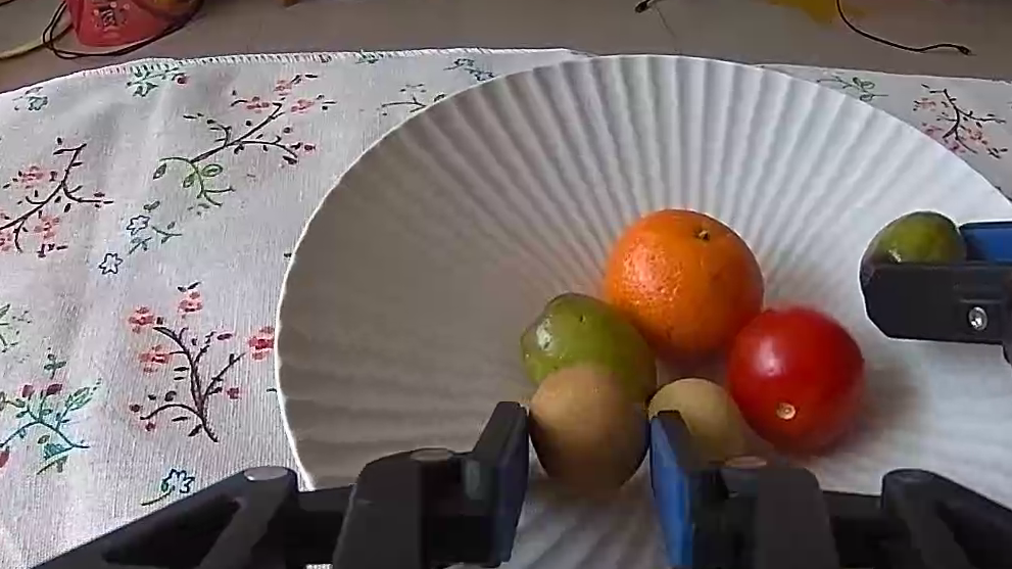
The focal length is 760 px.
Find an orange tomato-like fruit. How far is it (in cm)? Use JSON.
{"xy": [681, 273], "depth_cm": 19.3}
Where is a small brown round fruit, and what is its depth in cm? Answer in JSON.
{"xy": [590, 434], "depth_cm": 14.8}
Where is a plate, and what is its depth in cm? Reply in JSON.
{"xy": [494, 203], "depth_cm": 22.6}
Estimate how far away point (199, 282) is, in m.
0.23
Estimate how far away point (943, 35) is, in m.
1.13
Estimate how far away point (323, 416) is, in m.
0.15
